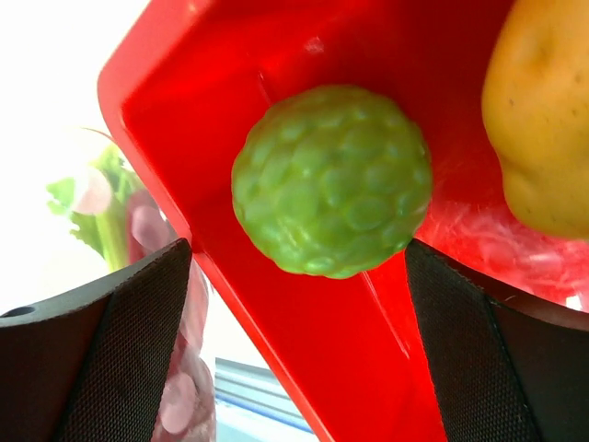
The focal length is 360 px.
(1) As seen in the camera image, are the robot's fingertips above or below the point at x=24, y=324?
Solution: In the camera image, the robot's fingertips are above the point at x=24, y=324.
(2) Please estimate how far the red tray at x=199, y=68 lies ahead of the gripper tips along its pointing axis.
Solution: I'd say 5.2 cm.
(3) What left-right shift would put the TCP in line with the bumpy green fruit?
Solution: It comes to 1.2 cm to the right.
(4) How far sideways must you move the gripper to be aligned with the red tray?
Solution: It comes to 3.7 cm to the left.
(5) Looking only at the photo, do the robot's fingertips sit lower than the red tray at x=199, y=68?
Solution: Yes.
